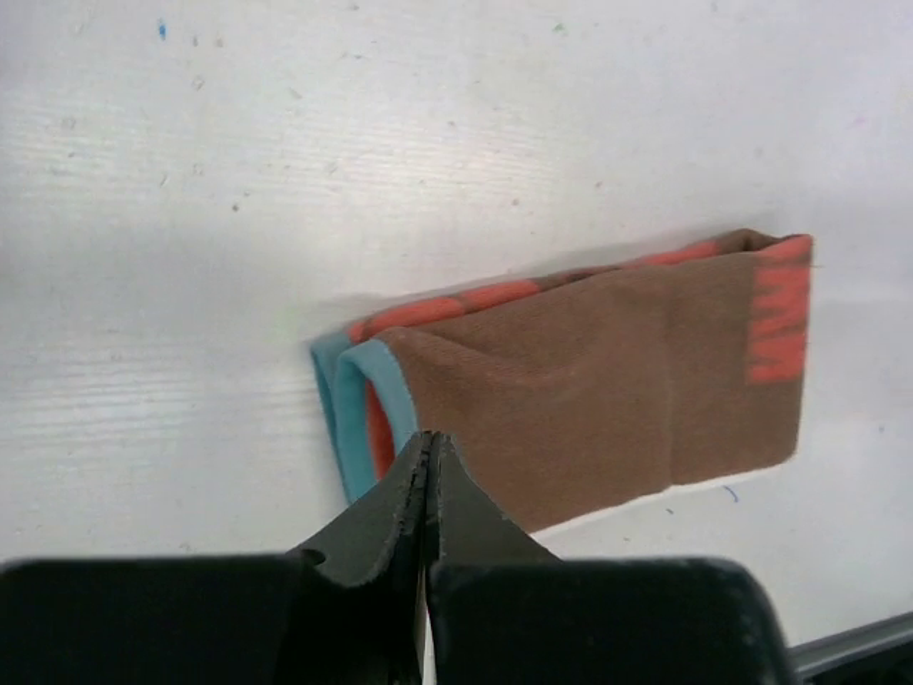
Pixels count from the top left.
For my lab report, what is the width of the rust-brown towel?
12 cm
